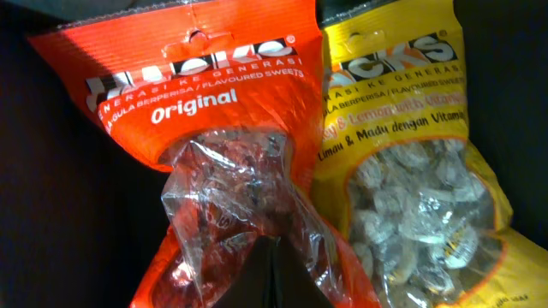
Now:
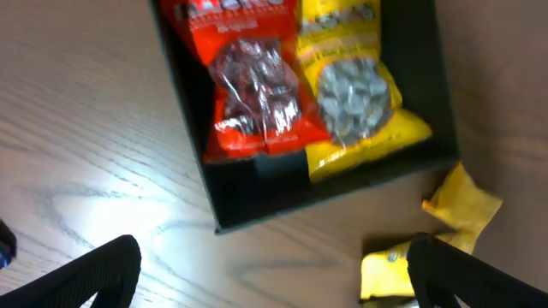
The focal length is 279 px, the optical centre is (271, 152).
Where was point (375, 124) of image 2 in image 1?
[464, 266]
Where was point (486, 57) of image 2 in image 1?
out of view
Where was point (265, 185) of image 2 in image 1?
out of view
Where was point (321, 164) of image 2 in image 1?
out of view
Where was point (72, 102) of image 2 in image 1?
out of view
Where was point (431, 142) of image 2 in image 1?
out of view
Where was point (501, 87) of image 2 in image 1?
out of view
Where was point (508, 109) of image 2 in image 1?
out of view
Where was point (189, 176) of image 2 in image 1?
out of view
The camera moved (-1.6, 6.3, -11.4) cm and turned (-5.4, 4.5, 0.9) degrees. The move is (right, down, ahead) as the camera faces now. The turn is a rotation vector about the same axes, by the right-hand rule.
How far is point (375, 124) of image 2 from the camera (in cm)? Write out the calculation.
Match in image 1: (464, 266)
Lens distortion: small
Corrected for the turn = (464, 266) rotated by (5.4, -4.5, -0.9) degrees = (429, 229)
Parallax in y = 229 - 124 = 105 px
Pixels from centre = 229 - 152 = 77 px
Depth = (focal length * move down - pixels from centre * move ahead) / parallax = (279 * 6.3 - 77 * (-11.4)) / 105 = (1757.7 - (-877.8)) / 105 = 2635.5 / 105 = 25.1 cm
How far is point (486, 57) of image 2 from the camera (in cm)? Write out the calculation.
Match in image 1: out of view, so can't triangulate
Estimated depth: about 29.5 cm
